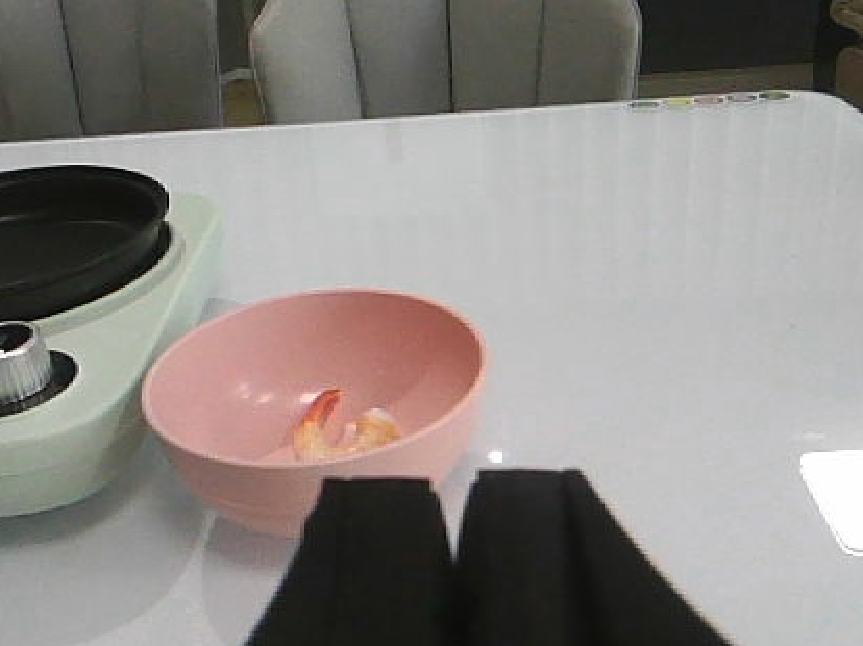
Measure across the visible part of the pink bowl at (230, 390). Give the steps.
Physical size ≈ 12.7 cm
Opposite edges: (169, 456), (483, 344)
Size in the image = sqrt((483 - 169)^2 + (456 - 344)^2) = 333 px
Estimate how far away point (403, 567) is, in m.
0.094
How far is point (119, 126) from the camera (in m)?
1.769
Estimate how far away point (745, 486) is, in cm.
40.8
